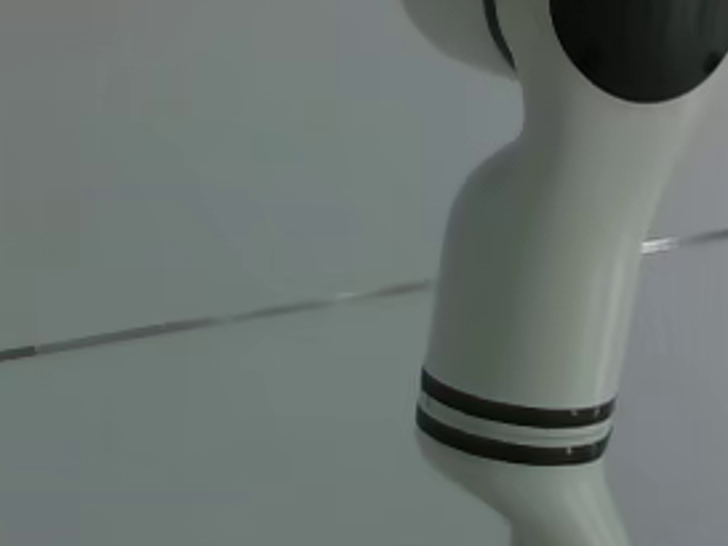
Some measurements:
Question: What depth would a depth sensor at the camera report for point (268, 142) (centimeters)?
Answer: 80.8

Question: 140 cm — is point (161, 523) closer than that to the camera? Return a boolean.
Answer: True

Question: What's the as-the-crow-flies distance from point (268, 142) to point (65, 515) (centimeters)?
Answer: 21.5

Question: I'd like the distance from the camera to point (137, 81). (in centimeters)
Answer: 78.7

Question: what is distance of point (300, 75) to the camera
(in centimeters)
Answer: 80.7

